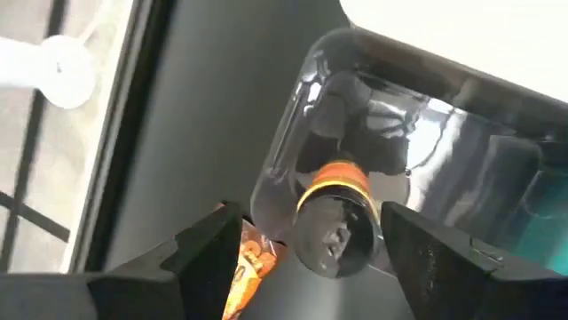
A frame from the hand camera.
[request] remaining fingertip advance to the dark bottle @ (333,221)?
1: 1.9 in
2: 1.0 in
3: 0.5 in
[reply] 2
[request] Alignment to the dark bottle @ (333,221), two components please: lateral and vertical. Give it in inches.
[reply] 0.5 in right; 0.8 in down
